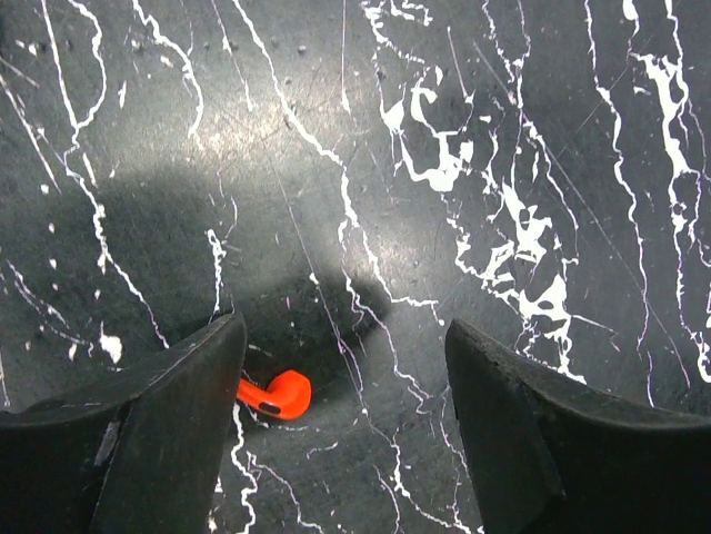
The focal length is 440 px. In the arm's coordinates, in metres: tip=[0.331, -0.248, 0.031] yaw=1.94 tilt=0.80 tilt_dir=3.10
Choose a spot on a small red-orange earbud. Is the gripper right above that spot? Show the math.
Small red-orange earbud: at (284, 399)
Going straight down, the gripper lands at: (327, 315)
Gap right in the picture: about -0.019 m
Gap up in the picture: about -0.027 m
Picture right, in the arm's axes = (cos(yaw), sin(yaw)) = (cos(1.94), sin(1.94)) = (-0.361, 0.933)
Picture up, in the arm's axes = (-sin(yaw), cos(yaw)) = (-0.933, -0.361)
Move = gap right * picture right + gap up * picture up = -0.019 * (-0.361, 0.933) + (-0.027) * (-0.933, -0.361) = (0.032, -0.008) m
New position = tip + move = (0.331, -0.248) + (0.032, -0.008) = (0.363, -0.256) m
Distance to move = sqrt(0.032^2 + (-0.008)^2) = 0.033 m
Lined up (within 0.02 m)? 0.033 >= 0.02, so no
